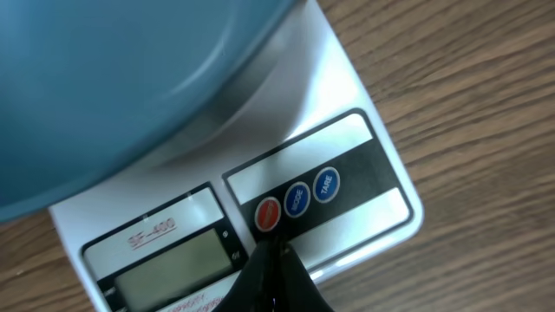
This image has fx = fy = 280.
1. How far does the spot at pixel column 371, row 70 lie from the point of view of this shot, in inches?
It's about 5.7 inches away.
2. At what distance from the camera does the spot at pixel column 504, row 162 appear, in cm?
I'd estimate 13.6 centimeters.
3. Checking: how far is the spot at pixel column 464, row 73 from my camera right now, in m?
Around 0.141 meters.
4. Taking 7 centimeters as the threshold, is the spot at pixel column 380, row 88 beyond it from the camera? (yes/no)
yes
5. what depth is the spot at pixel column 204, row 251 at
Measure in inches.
I'd say 4.9 inches.
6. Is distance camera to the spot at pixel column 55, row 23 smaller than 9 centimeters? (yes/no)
no
